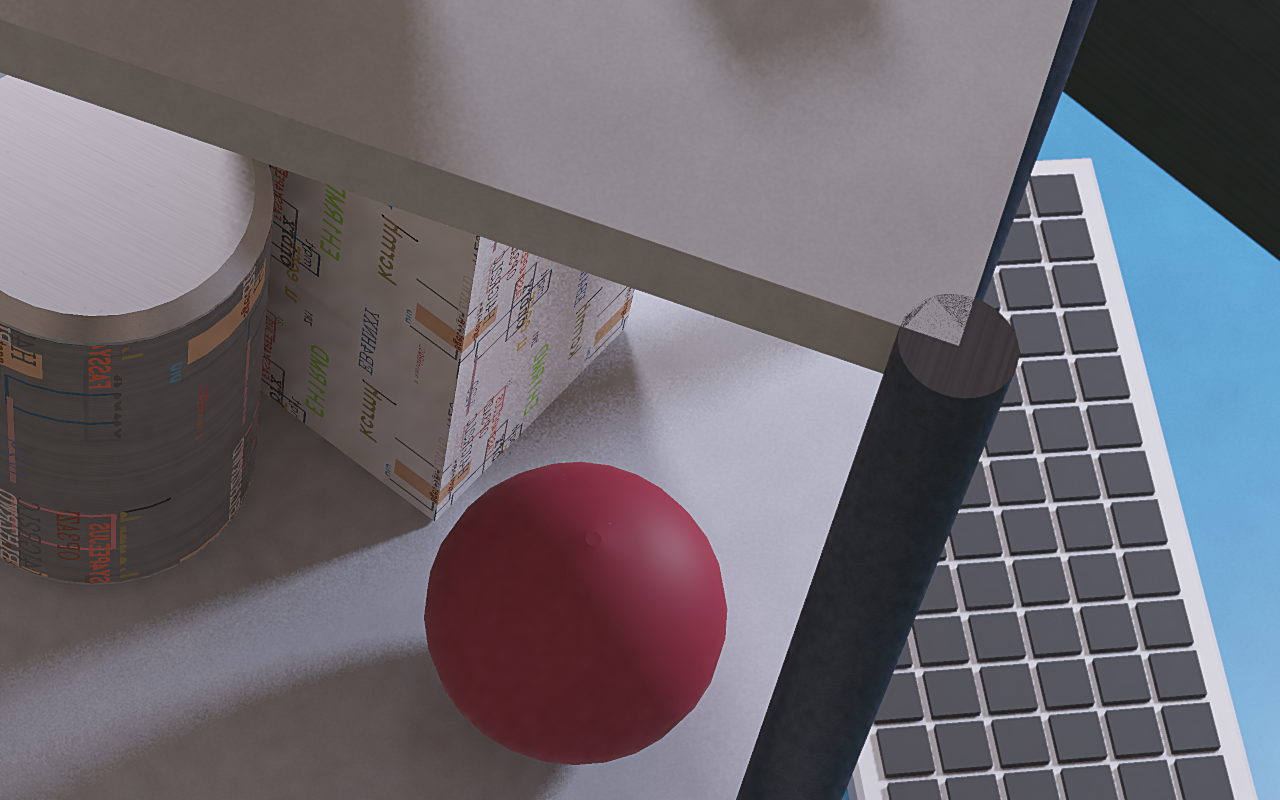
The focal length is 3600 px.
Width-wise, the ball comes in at 6.5 cm.
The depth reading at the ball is 76.1 cm.
